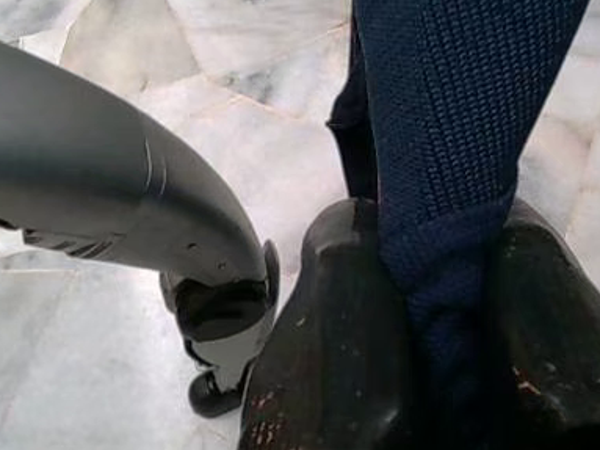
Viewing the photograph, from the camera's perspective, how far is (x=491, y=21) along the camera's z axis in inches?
2.47

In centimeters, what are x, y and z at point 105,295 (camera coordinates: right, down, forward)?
(-29.2, 10.8, 99.1)

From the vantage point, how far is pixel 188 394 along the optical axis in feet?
2.890

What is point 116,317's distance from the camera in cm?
96.9

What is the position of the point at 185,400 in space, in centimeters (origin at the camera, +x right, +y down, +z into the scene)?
(-15.6, 24.2, 88.2)

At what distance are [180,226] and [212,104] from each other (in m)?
0.753

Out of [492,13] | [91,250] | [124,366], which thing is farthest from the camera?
[124,366]

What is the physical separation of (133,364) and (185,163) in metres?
0.602

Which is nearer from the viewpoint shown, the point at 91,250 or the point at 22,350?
the point at 91,250

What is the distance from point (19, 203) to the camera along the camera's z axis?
1.063 feet

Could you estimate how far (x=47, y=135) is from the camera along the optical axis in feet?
1.045

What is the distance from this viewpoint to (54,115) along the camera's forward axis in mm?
324

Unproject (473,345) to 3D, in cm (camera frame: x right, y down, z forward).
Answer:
(1.8, 1.3, 6.5)

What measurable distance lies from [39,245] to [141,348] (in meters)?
0.603

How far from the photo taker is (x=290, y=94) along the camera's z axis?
1107 millimetres

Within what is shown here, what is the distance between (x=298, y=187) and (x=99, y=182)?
2.239 feet

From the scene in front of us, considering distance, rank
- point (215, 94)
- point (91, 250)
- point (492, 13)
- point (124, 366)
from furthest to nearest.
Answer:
point (215, 94) → point (124, 366) → point (91, 250) → point (492, 13)

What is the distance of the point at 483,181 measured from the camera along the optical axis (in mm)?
67

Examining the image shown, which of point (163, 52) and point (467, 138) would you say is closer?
point (467, 138)

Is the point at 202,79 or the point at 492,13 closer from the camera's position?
the point at 492,13

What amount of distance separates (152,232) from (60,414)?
0.633m

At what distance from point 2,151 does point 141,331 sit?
26.71 inches

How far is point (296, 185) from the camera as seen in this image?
1.017 metres
